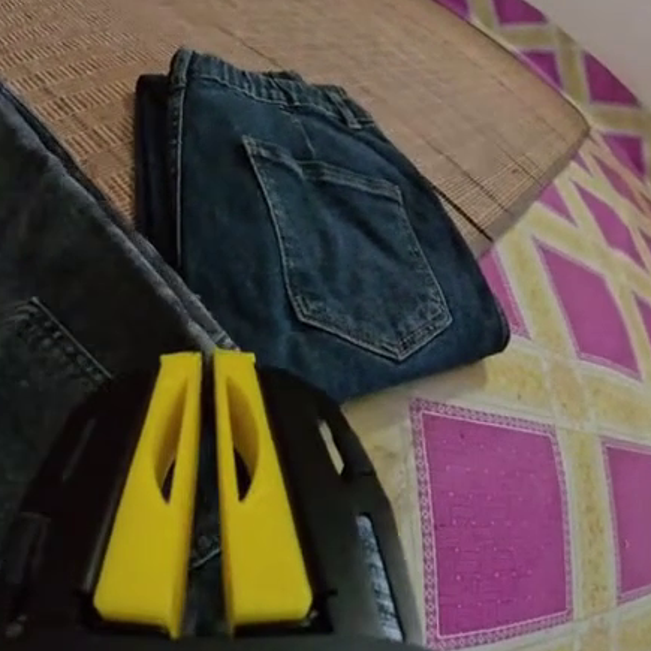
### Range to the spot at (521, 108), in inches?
35.1 inches

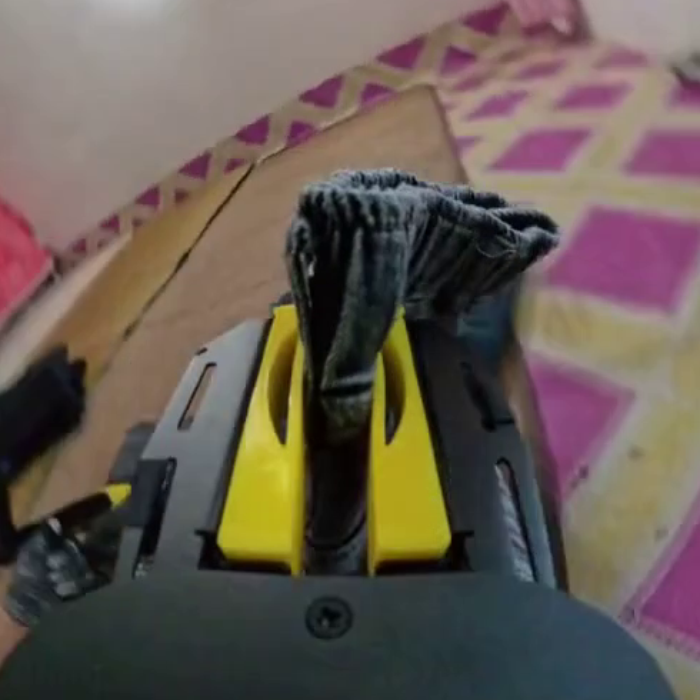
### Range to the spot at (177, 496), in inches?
2.6 inches

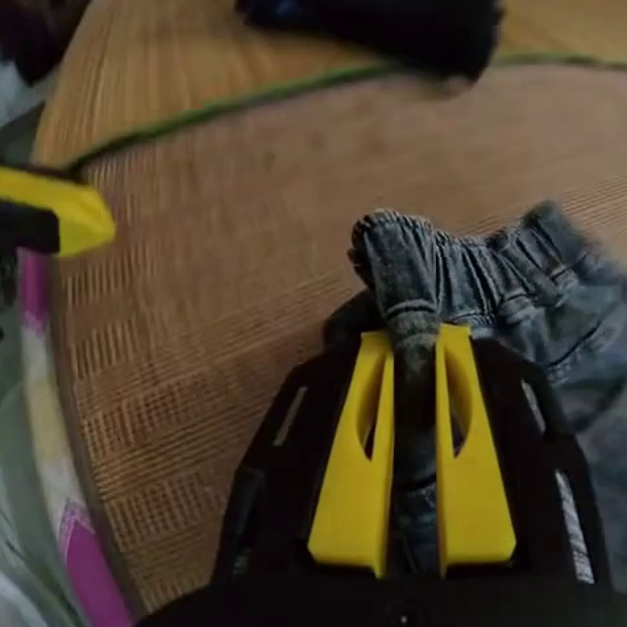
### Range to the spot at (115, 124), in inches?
16.6 inches

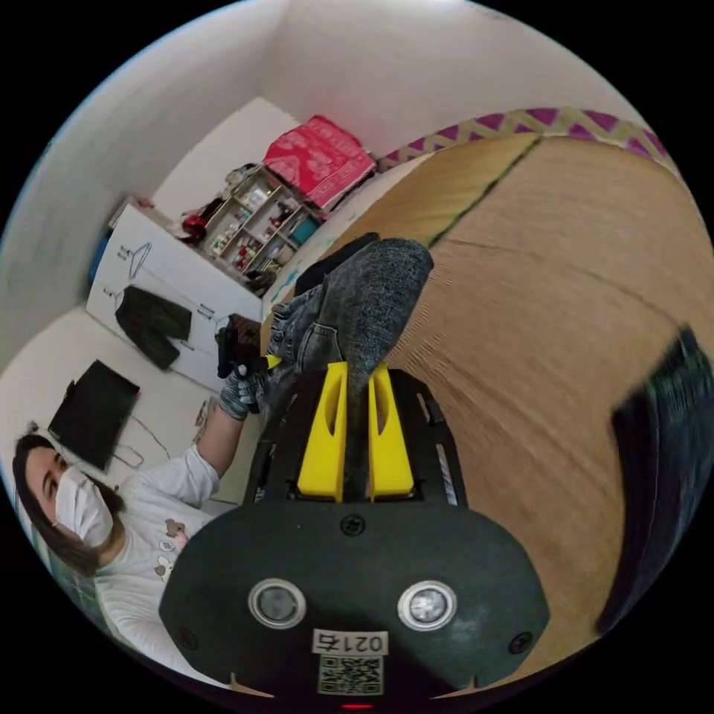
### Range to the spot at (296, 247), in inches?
91.7 inches

